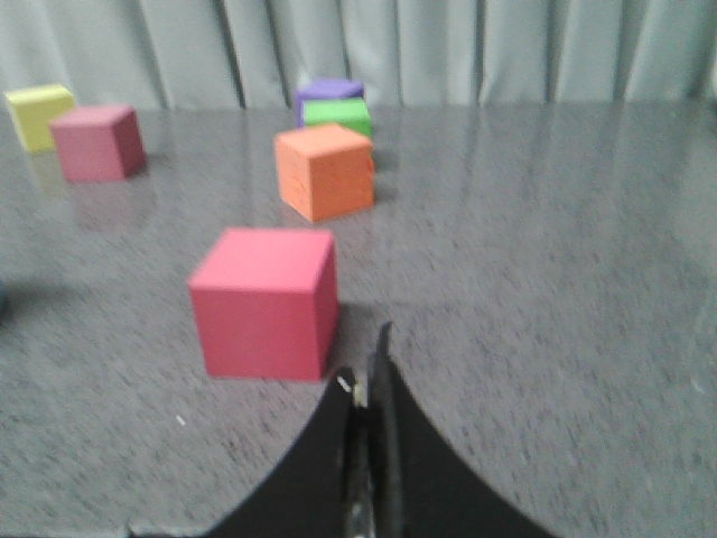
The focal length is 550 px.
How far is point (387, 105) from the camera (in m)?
0.760
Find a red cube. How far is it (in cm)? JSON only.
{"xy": [262, 290], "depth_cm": 26.2}
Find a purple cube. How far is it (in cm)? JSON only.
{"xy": [325, 89], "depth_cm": 61.0}
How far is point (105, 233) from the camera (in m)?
0.452
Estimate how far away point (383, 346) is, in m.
0.123
